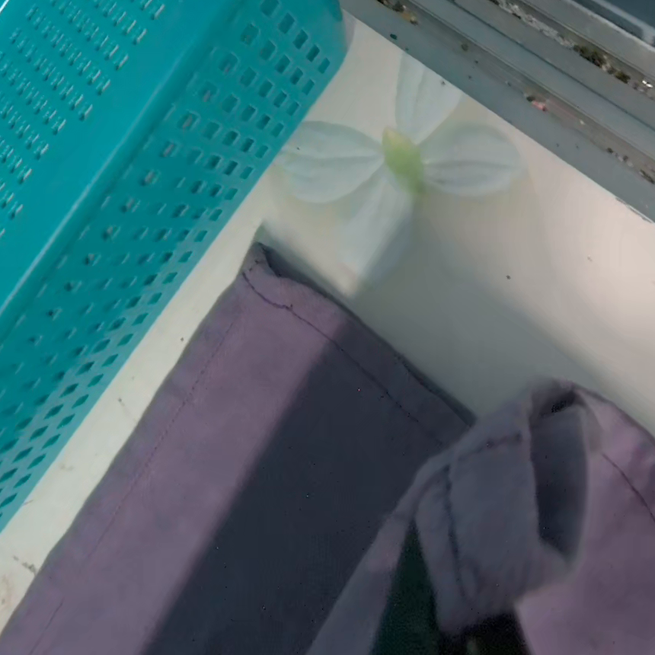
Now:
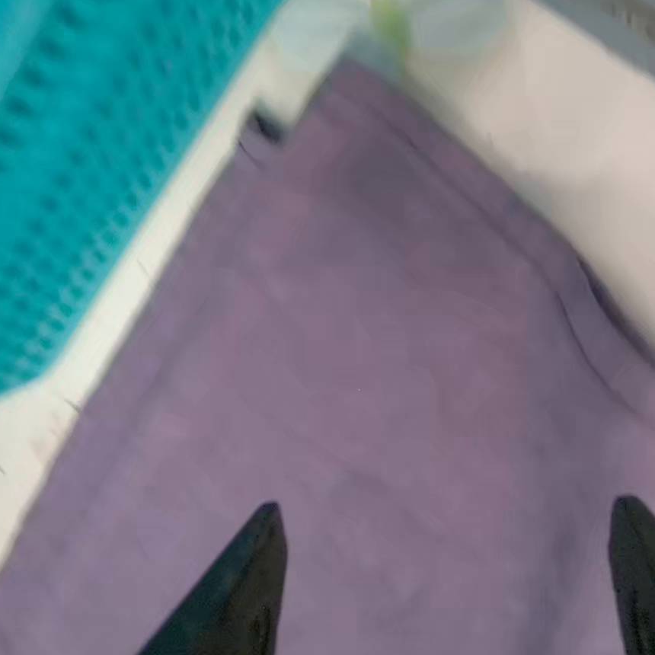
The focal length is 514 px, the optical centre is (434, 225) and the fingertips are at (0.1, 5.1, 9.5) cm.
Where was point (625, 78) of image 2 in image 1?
[631, 221]
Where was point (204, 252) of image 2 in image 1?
[200, 391]
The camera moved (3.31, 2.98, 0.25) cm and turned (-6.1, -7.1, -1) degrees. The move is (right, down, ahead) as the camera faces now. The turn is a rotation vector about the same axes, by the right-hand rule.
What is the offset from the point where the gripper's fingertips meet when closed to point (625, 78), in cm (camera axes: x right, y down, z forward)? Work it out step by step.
Same point in image 1: (631, 221)
Lens distortion: small, but non-square pixels can throw off triangulation
Depth ≈ 18.2 cm
Right of the camera ≈ 6.8 cm
Down from the camera ≈ -4.9 cm
Offset = (right, down, depth) - fingertips = (6.8, -4.9, 18.2) - (0.1, 5.1, 9.5) = (6.7, -10.0, 8.7) cm
Is that point where the fingertips would close? no
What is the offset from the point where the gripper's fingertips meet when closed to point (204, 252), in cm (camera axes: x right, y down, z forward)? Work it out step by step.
Same point in image 1: (200, 391)
Lens distortion: small
Without the rotation = (200, 391) rotated by (6.1, 7.1, 1) degrees = (276, 323)
Disparity in x = 276 - 204 = 72 px
Pixels from centre = 276 - 434 = -158 px
Depth = (focal length · move right - pixels from centre · move ahead) / disparity = (514 · 3.31 - (-158) · 0.25) / 72 = (1701.34 - (-39.5)) / 72 = 1740.84 / 72 = 24.2 cm
Right of the camera = (x - centre x) · depth / focal length = (204 - 434) · 24.2 / 514 = -10.8 cm
Down from the camera = (y - centre y) · depth / focal length = (252 - 225) · 24.2 / 514 = 1.3 cm
Offset = (right, down, depth) - fingertips = (-10.8, 1.3, 24.2) - (0.1, 5.1, 9.5) = (-10.9, -3.8, 14.7) cm
Is that point where the fingertips would close? no
